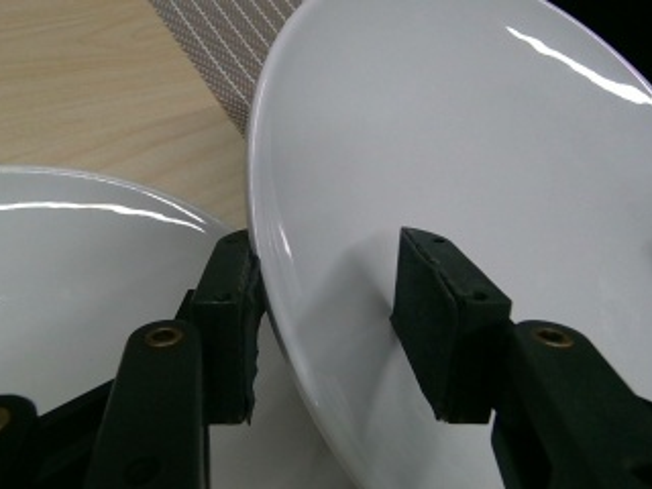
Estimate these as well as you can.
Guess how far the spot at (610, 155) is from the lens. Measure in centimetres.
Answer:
The spot at (610, 155) sits about 19.1cm away.
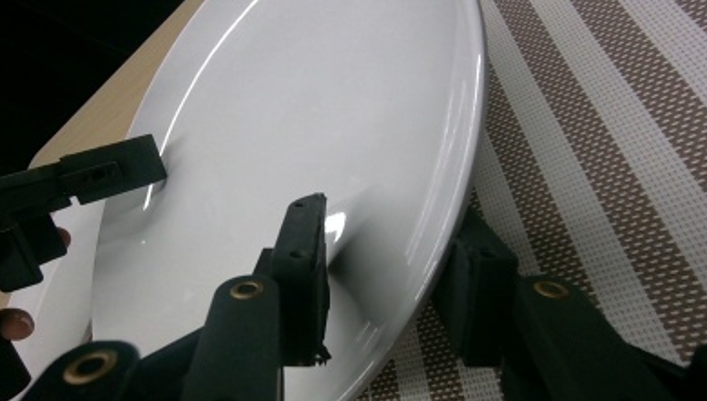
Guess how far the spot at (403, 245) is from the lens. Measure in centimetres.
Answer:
The spot at (403, 245) sits about 8.9cm away.
